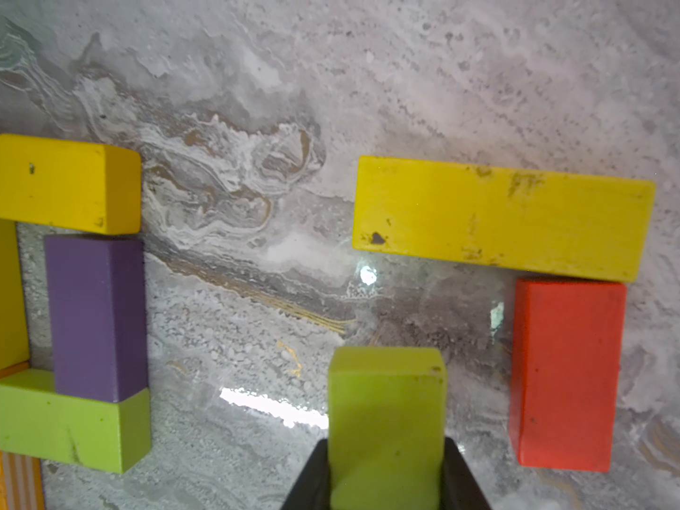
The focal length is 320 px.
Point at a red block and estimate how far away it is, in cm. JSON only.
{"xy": [565, 372], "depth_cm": 10.2}
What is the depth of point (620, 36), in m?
0.100
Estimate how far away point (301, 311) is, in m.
0.127
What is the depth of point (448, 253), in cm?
10.2
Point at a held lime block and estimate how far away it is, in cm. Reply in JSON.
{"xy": [386, 400], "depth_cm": 7.9}
